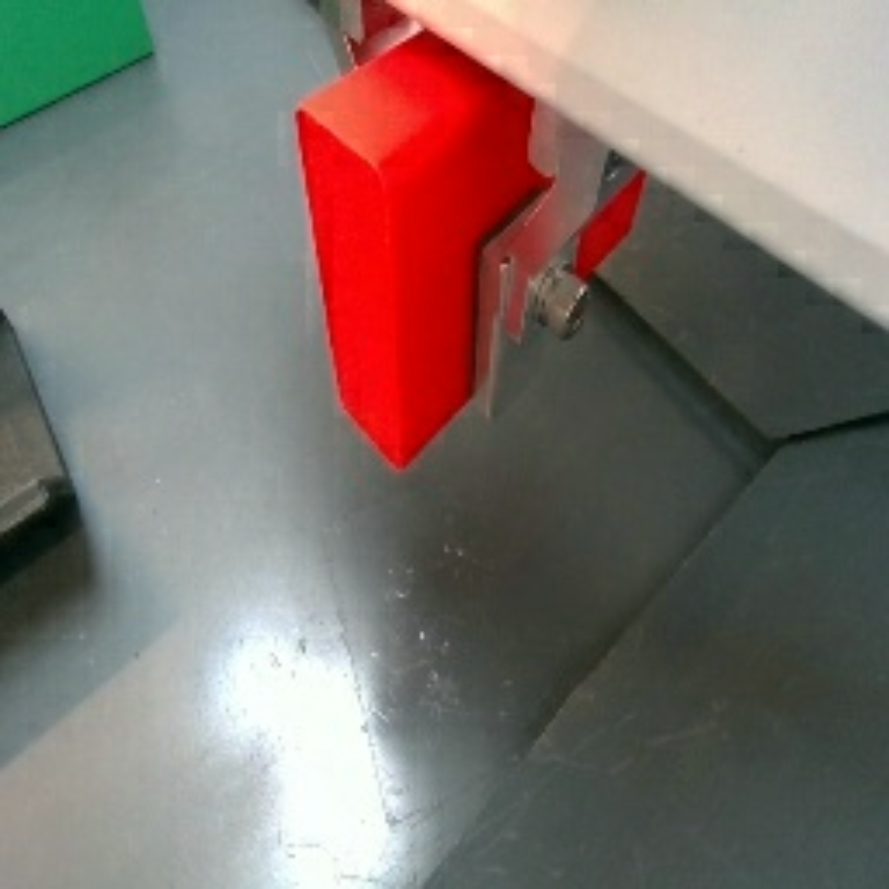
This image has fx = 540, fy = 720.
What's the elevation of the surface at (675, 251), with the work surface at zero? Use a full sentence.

Measured up from the work surface, the surface at (675, 251) is at 0.026 m.

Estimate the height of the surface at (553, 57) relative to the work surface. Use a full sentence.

The surface at (553, 57) is 0.128 m above the work surface.

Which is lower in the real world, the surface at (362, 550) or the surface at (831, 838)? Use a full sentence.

The one that's lower is the surface at (362, 550).

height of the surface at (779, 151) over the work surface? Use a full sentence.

Relative to the work surface, the height of the surface at (779, 151) is 0.132 m.

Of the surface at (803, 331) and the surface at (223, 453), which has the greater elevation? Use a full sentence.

The one that's higher is the surface at (803, 331).

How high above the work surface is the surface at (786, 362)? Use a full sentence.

Relative to the work surface, the height of the surface at (786, 362) is 0.025 m.

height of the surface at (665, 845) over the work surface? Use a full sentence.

The surface at (665, 845) is 0.039 m above the work surface.

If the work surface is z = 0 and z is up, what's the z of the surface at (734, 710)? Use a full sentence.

Measured up from the work surface, the surface at (734, 710) is at 0.037 m.

